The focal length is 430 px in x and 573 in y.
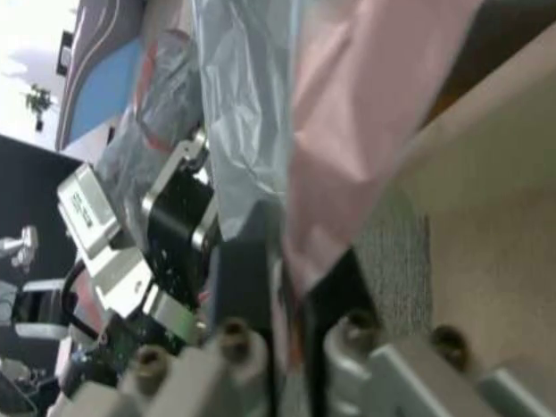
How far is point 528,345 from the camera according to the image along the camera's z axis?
471mm

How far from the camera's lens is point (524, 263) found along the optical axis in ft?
1.618

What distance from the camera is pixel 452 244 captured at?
58.5cm

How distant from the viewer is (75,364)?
42.2 centimetres

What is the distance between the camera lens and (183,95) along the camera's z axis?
0.991 m

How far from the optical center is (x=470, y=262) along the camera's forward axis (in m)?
0.554

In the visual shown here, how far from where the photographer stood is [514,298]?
0.494 meters

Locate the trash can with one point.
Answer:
[548, 104]
